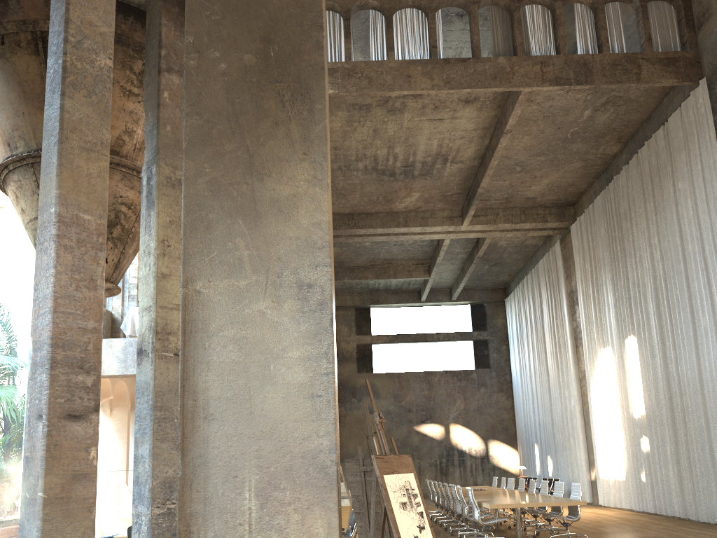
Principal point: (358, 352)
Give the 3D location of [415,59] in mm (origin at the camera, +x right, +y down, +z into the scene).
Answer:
(1153, -5916, 12428)

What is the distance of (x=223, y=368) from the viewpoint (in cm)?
434

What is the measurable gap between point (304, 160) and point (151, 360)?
2.24 metres

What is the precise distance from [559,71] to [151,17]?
29.5ft

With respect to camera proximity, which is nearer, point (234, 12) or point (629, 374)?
point (234, 12)

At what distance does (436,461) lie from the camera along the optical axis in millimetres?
27511

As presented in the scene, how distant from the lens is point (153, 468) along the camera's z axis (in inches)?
208

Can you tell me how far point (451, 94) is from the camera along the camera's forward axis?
44.1 feet

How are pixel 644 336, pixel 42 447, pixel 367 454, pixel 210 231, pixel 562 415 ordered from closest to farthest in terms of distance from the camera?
pixel 42 447 → pixel 210 231 → pixel 644 336 → pixel 562 415 → pixel 367 454

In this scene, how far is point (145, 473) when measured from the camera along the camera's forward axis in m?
5.30

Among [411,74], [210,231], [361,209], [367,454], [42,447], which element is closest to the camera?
[42,447]

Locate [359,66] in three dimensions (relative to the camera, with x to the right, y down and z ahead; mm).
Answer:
(21, -5758, 12392)

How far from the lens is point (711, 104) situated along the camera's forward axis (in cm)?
1212

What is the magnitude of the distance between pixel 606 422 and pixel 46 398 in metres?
16.4

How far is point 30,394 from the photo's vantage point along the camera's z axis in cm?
370

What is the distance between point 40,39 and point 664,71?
11.5m

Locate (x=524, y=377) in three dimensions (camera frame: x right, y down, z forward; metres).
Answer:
(6.86, 1.03, 25.37)

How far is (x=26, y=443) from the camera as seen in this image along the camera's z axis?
365 cm

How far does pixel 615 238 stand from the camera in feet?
53.6

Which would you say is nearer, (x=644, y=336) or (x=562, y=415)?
(x=644, y=336)

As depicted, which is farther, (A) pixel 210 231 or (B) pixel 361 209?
(B) pixel 361 209

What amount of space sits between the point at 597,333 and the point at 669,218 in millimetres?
4851

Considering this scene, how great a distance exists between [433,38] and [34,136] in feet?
28.7
